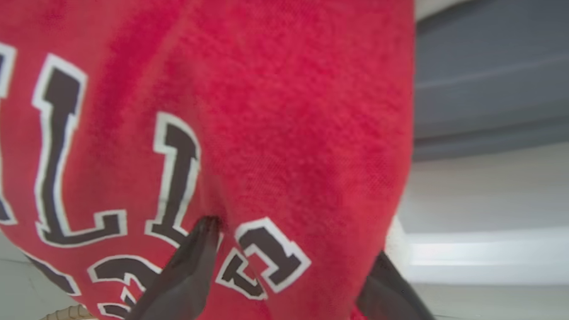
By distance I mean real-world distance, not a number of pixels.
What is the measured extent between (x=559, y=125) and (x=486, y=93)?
25 mm

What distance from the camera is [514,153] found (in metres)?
0.100

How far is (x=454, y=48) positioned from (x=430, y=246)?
0.088 metres

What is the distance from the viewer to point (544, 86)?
8.4 centimetres

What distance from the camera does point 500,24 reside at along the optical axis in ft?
0.246

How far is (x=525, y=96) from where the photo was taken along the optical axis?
87 millimetres

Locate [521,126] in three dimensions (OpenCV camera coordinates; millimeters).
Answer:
(72, -10, 93)

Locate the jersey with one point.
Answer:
[292,80]

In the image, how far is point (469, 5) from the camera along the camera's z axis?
7.3 cm

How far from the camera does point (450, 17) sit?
0.076 metres

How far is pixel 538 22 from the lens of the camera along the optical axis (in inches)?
2.86

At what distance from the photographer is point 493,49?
0.080 metres

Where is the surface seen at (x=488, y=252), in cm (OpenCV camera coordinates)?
(8.5, 3.9, 12.3)
